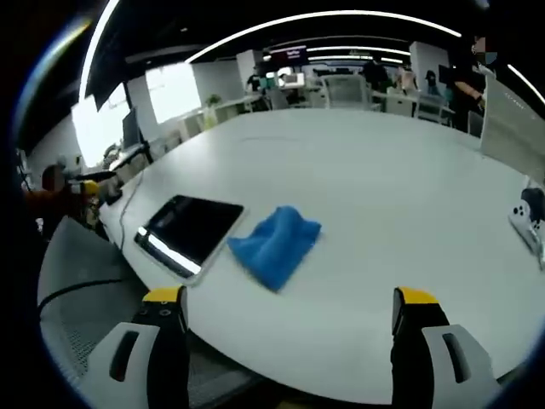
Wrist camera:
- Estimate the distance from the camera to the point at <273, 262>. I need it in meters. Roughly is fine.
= 0.20
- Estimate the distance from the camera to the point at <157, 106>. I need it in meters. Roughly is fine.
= 3.33
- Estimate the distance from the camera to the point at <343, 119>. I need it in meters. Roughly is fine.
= 0.72
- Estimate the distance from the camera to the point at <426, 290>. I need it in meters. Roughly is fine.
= 0.14
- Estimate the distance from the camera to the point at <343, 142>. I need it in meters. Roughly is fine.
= 0.49
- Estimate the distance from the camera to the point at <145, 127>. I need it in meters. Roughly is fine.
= 3.25
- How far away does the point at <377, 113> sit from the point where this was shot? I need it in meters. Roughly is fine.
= 0.81
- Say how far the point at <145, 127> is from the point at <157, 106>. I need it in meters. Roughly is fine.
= 0.65
